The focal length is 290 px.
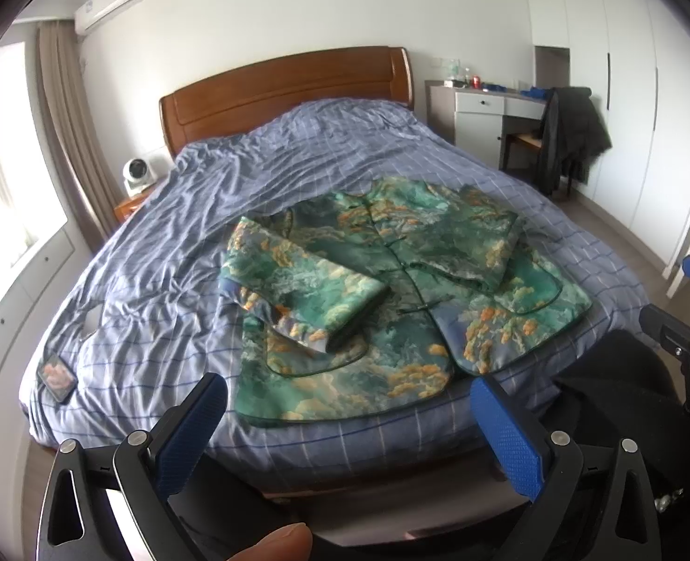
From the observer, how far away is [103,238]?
1653mm

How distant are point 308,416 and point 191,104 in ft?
7.00

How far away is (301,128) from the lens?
1486 mm

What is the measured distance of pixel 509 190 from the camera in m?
0.71

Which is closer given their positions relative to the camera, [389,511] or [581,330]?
[581,330]

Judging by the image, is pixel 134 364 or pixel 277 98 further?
pixel 277 98

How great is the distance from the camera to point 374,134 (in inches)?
54.82

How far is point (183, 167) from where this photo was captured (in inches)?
53.92

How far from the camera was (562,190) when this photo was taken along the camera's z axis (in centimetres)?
186.9

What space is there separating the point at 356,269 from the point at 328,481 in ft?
1.13

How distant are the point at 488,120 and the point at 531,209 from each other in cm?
146.1

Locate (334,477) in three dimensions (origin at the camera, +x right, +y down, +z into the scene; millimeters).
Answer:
(-16, 269, 331)

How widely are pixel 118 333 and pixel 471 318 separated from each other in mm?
650

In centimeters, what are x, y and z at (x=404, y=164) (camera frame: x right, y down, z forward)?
(21.5, -42.4, 97.5)

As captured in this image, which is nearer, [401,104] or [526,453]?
[526,453]

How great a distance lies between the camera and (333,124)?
58.14 inches

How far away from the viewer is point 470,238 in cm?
48.5
